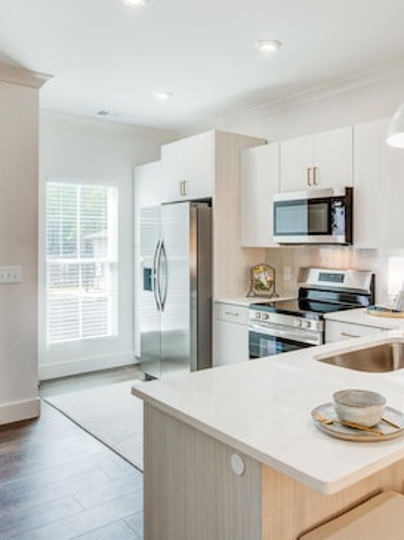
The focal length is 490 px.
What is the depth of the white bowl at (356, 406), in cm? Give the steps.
Opposite edges: (333, 407), (386, 407)
Physical size ~ 14.7 cm
Size in pixels = 386 - 333 = 53 px
Depth = focal length * physical size / size in pixels = 490 * 14.7 / 53 = 135.9 cm
